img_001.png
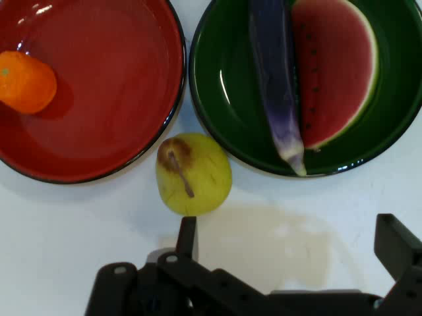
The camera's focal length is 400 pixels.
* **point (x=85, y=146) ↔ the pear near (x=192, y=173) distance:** 16.4 cm
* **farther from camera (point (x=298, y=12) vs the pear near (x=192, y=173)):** point (x=298, y=12)
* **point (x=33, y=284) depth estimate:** 43.1 cm
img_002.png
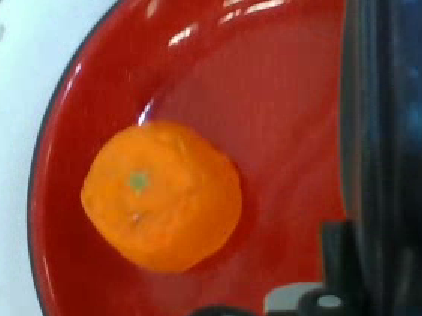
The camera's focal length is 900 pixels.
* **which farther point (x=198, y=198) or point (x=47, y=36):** point (x=47, y=36)
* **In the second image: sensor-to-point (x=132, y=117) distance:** 41.9 cm
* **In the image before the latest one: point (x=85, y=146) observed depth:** 44.1 cm
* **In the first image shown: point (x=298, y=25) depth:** 39.6 cm
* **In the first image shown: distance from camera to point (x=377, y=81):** 36.0 cm
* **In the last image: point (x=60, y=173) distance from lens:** 38.9 cm
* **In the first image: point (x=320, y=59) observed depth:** 37.6 cm
